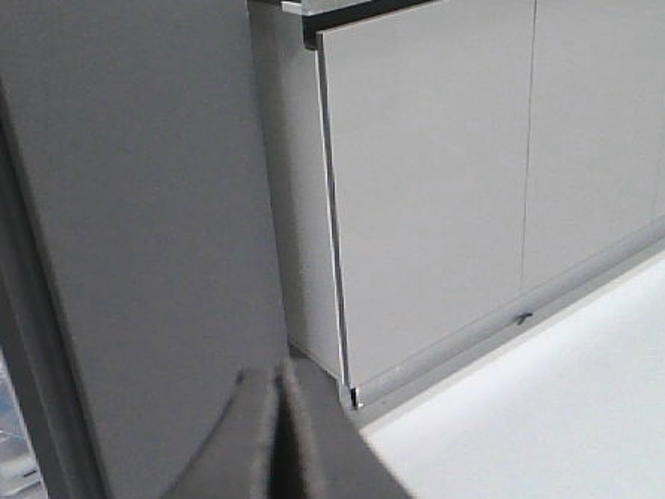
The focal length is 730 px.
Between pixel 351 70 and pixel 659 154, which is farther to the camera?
pixel 659 154

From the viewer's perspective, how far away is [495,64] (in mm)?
1319

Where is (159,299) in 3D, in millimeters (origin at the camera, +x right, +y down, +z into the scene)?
(-230, 67, 961)

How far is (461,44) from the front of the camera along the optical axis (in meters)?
1.248

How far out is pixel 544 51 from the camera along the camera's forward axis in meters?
1.387

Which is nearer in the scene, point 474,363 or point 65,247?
point 65,247

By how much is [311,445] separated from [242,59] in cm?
88.6

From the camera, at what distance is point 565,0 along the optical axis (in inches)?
54.06

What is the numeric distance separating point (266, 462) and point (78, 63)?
2.555 feet

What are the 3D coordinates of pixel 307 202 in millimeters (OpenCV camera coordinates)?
(-43, -80, 1232)

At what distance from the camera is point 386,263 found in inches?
51.14

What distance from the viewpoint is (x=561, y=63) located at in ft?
4.675

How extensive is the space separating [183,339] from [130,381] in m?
0.089

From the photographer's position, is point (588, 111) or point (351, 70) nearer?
point (351, 70)

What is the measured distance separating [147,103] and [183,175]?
0.113 meters

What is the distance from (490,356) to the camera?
1.494 meters

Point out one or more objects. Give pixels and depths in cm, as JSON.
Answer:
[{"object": "fridge door", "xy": [118, 168], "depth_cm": 86.2}]

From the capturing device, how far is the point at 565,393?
4.559ft
